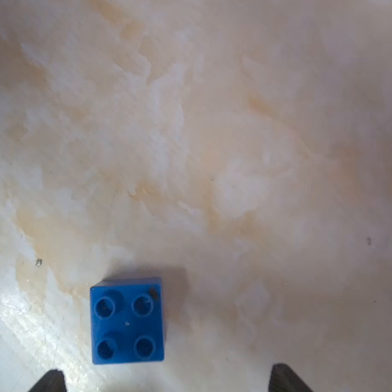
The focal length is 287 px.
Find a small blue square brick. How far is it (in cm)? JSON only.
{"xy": [127, 321], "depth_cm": 12.5}
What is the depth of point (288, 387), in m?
0.08
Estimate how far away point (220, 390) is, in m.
0.14
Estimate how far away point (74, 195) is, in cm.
14.9
